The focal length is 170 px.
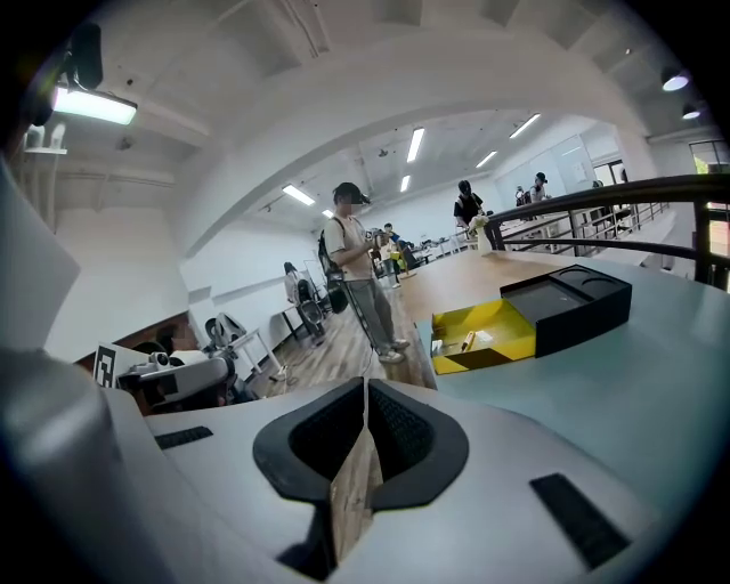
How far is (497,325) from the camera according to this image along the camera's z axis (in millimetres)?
360

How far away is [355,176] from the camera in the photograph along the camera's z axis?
421.4 centimetres

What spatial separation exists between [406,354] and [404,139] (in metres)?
4.57

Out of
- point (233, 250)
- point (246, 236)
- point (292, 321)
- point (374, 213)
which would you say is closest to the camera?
point (233, 250)

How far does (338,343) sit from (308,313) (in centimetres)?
81.4

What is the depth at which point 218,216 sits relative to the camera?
1454 mm

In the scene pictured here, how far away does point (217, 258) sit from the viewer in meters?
2.35

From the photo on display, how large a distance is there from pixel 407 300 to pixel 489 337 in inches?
20.32

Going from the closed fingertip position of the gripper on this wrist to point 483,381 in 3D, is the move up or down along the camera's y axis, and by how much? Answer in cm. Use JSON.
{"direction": "down", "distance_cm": 10.4}

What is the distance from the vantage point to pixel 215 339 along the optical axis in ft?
5.47

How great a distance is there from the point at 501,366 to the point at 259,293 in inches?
151.25

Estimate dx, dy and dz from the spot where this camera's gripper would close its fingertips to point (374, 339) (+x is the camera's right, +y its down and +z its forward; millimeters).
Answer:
(97, 378, 1488)

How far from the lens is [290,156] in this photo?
1262mm

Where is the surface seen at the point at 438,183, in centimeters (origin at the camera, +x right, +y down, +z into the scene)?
(245.4, -371.4, 492.1)

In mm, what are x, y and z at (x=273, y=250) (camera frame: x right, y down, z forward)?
(-2299, -1090, 3934)

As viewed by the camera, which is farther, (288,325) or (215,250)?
(288,325)

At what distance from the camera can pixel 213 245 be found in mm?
2322

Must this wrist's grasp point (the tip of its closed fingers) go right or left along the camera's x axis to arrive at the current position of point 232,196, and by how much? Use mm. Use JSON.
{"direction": "left", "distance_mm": 1387}

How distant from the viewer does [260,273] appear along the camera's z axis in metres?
3.34

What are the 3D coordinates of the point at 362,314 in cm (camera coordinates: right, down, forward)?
(-2.7, 18.3, 152.6)

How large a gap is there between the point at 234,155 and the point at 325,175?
2714 mm

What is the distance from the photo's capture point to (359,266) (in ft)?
4.72

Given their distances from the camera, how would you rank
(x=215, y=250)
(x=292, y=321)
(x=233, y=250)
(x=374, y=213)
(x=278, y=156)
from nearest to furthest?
(x=278, y=156), (x=215, y=250), (x=233, y=250), (x=292, y=321), (x=374, y=213)

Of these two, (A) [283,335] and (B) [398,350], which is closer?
(B) [398,350]

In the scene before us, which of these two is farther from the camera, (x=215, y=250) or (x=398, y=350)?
(x=215, y=250)

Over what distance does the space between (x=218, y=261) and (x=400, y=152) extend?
487.0 centimetres

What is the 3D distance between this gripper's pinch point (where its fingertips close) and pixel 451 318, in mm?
429
